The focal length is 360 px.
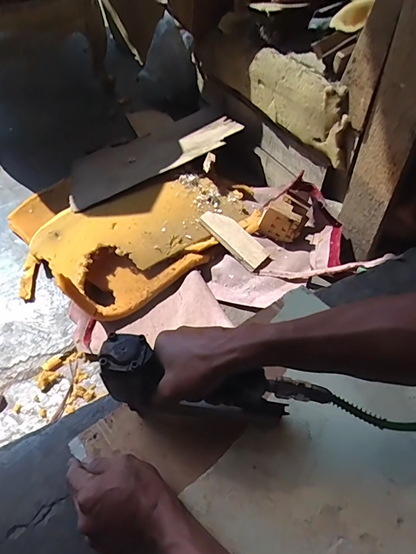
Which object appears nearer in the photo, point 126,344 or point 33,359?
point 126,344

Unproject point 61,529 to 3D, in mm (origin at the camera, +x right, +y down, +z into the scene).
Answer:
(-178, 307, 441)

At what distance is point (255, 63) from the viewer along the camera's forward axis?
846 mm

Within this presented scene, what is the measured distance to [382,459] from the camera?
42.3 cm

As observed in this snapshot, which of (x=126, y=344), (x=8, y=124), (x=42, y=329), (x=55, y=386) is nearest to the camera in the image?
(x=126, y=344)

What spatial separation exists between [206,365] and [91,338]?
460 millimetres

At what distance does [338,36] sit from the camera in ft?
2.24

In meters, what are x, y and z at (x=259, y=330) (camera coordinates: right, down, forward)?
(0.049, 0.050, 0.345)

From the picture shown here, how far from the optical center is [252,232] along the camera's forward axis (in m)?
0.88

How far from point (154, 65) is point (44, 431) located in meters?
1.21

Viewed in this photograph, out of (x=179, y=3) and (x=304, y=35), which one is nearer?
(x=304, y=35)

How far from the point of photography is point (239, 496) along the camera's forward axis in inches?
15.82

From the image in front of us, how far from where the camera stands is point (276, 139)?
0.91 metres

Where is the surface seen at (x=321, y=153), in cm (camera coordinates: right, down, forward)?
(24.5, -26.6, 78.4)

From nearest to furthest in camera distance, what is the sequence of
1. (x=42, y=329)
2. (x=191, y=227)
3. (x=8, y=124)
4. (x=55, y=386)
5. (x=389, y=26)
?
(x=389, y=26)
(x=55, y=386)
(x=42, y=329)
(x=191, y=227)
(x=8, y=124)

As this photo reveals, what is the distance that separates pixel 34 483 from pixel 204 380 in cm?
30.4

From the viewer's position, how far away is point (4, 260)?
90.2 cm

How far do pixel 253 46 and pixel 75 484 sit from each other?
0.92 meters

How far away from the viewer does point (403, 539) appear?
37.3 centimetres

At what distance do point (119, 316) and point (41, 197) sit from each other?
0.47 metres

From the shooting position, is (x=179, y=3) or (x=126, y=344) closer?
(x=126, y=344)

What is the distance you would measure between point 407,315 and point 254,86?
746 mm

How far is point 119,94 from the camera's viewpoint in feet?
4.92
